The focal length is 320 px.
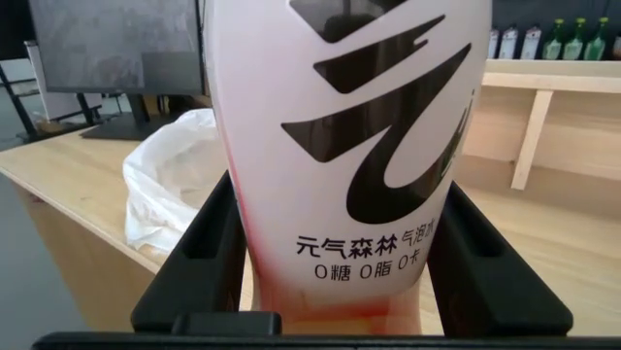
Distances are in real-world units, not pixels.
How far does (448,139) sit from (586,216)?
503 millimetres

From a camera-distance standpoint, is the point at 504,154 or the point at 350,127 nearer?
the point at 350,127

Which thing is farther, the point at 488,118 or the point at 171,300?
the point at 488,118

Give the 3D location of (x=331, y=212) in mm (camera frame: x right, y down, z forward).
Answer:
(5, 8, 69)

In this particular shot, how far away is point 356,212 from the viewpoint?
70mm

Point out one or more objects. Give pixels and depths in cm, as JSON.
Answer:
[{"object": "label", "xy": [377, 146], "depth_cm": 6.3}]

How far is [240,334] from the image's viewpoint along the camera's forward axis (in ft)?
0.20

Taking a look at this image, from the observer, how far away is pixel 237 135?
0.07 metres

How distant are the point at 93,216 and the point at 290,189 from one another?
57.3 cm

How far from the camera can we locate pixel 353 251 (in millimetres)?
75

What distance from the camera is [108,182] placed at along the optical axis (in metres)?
0.63

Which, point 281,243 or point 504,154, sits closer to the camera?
point 281,243

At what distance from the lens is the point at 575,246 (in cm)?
38.1

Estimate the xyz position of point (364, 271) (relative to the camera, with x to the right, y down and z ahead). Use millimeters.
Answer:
(14, 24, 79)

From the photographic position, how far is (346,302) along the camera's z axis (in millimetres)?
84

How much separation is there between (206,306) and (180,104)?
41.10 inches

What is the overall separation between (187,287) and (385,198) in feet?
0.16

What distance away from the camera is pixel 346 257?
76 millimetres
